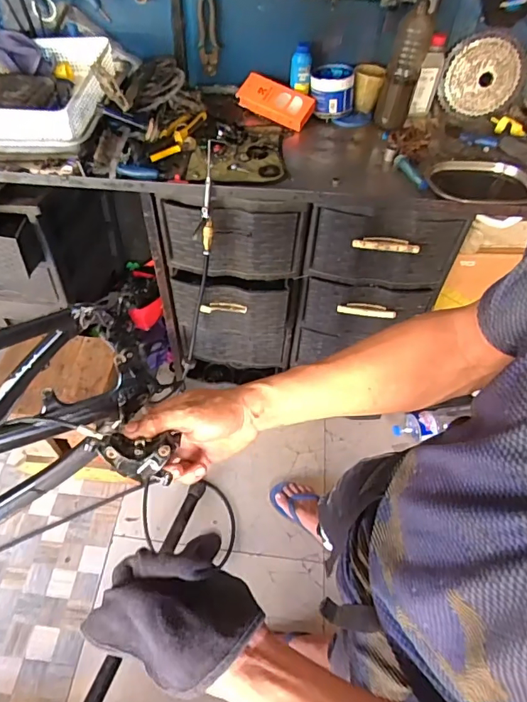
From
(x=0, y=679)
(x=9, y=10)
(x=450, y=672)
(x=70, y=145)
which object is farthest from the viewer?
(x=0, y=679)

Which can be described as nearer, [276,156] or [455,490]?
[455,490]

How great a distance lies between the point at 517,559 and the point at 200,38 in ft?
3.86

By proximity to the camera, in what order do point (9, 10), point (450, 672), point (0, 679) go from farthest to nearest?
point (0, 679)
point (9, 10)
point (450, 672)

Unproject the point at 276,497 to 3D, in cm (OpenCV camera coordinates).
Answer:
(3.0, 40.9, 137.8)

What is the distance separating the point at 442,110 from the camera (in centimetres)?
108.3

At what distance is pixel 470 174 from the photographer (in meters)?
0.96

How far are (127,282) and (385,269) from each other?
0.89 metres

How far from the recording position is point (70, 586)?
4.118ft

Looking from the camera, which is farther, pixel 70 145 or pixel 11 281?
pixel 11 281

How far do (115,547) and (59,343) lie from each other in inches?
36.22

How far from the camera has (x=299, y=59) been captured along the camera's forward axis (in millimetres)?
1014

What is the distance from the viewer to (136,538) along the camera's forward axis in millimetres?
1324

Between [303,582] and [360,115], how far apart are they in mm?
1195

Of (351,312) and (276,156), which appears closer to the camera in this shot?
(276,156)

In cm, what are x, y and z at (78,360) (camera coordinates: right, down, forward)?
(-47.5, 1.9, 116.8)

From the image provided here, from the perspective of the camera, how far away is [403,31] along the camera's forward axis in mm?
910

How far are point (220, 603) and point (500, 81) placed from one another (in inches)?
45.85

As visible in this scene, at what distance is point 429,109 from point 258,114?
1.345 feet

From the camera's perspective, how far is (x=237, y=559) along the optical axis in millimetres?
1317

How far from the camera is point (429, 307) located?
113.4 cm

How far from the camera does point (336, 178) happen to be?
3.106ft

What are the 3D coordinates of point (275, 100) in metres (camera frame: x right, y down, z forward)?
(0.026, -0.603, 1.064)
